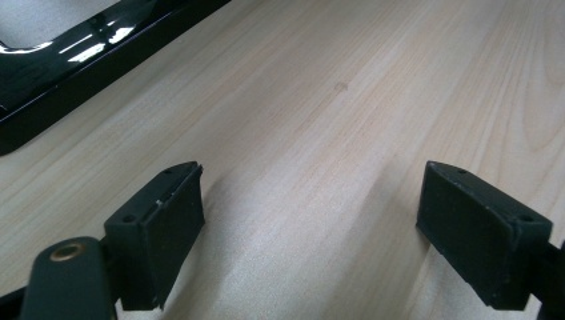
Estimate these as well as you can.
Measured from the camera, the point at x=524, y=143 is 0.119 meters away.
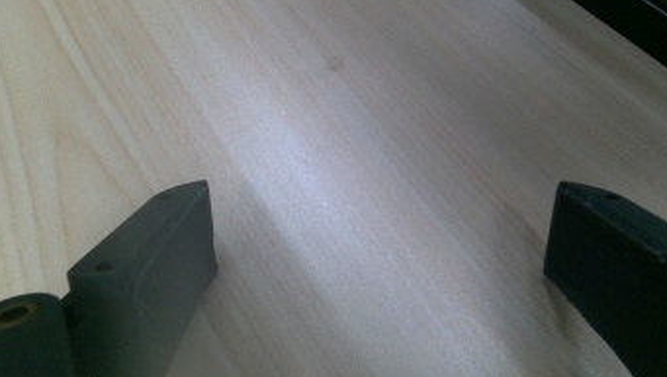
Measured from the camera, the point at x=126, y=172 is 0.117 meters away.
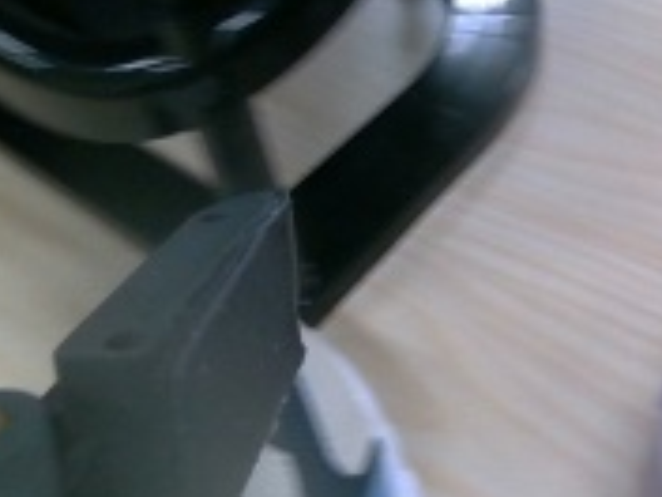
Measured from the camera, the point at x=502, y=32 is 0.323 meters away.
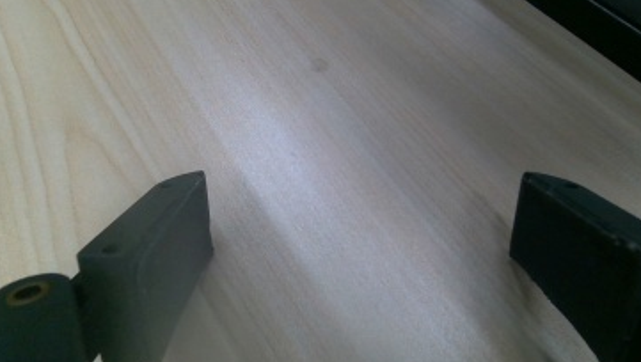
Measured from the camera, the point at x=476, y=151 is 0.114 meters away.
